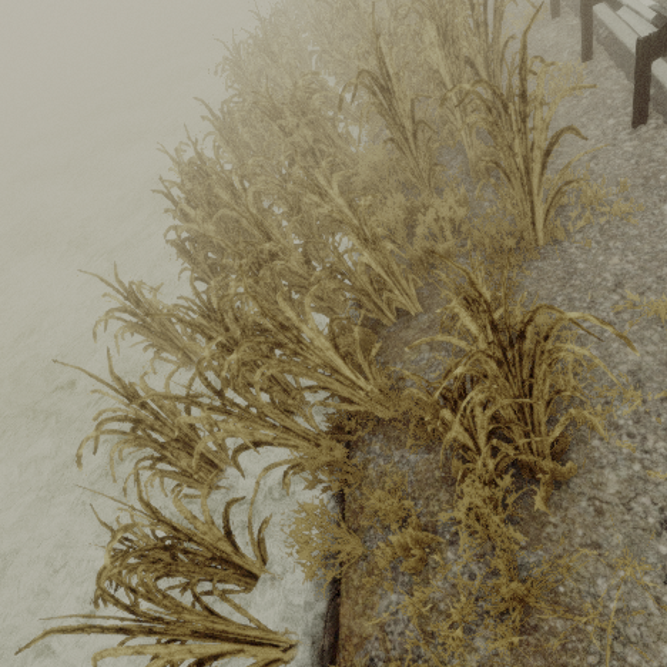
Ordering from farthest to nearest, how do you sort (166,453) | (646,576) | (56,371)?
1. (56,371)
2. (166,453)
3. (646,576)

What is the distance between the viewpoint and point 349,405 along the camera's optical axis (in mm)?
3688

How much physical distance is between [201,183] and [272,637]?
5618 mm

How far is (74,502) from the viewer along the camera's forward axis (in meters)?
5.63

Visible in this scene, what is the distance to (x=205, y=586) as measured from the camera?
4.11 metres

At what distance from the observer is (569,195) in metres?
4.74

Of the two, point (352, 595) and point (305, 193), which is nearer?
point (352, 595)

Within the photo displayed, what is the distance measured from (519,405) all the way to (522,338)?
57cm

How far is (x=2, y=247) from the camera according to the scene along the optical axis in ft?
48.6

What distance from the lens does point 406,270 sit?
4.57 meters

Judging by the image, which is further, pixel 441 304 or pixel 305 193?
pixel 305 193

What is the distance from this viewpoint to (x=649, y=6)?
4.59 m

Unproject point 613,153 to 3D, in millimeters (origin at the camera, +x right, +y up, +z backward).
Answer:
(3045, 1947, -4889)

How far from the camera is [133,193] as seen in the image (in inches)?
503

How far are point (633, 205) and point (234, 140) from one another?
5.64 meters

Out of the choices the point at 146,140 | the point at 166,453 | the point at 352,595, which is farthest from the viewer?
the point at 146,140

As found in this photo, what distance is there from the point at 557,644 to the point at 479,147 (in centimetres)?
492

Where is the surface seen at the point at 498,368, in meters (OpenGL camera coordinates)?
(0.92, -0.20, -2.49)

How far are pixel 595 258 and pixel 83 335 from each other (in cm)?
822

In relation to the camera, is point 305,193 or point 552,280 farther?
point 305,193

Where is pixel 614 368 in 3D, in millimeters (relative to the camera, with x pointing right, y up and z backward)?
(2106, -265, -3317)

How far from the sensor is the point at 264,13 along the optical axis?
2226cm
